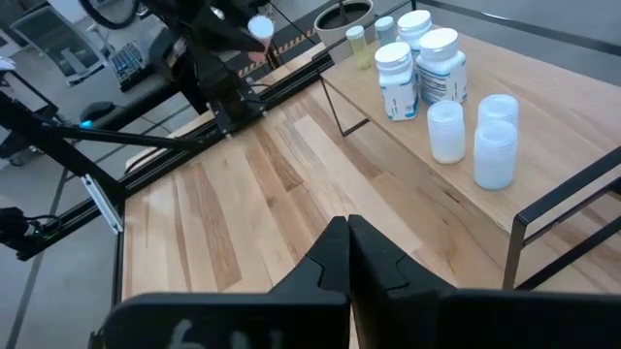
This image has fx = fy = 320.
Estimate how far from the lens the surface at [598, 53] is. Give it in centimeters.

173.9 cm.

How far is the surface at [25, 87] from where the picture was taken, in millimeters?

3490 mm.

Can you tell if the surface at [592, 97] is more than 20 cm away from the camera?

Yes.

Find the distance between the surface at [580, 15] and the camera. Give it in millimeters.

1985 mm.

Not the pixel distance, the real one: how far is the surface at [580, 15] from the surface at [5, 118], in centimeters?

282.5 cm.

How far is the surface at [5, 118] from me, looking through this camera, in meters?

0.590 m.

